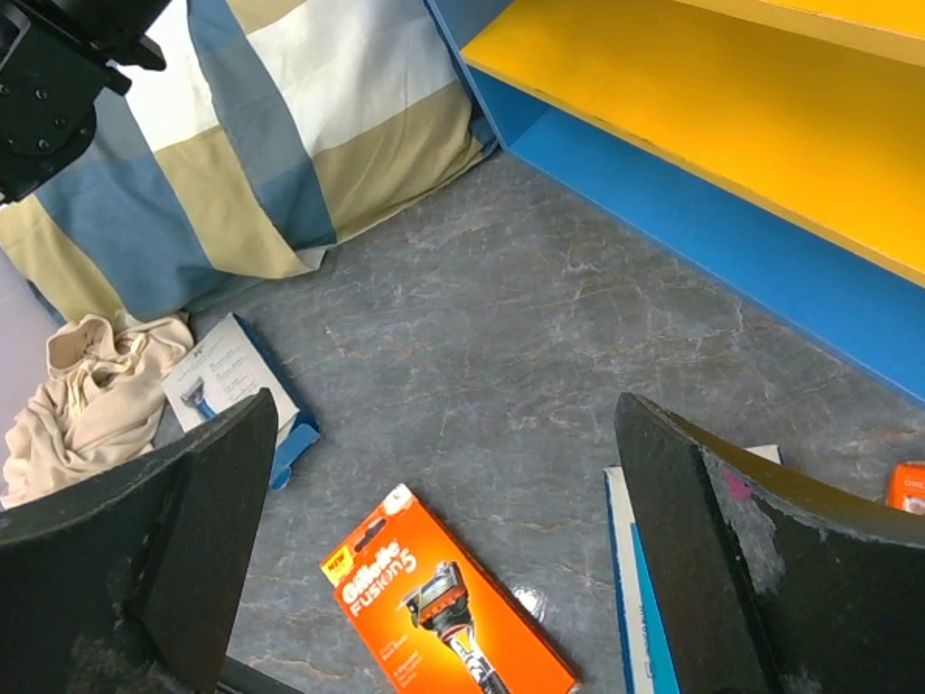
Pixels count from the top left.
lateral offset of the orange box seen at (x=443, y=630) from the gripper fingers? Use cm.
0.4 cm left
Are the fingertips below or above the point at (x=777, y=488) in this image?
above
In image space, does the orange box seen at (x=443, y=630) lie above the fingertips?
no
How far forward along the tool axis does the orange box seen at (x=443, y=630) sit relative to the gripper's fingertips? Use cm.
3.2 cm
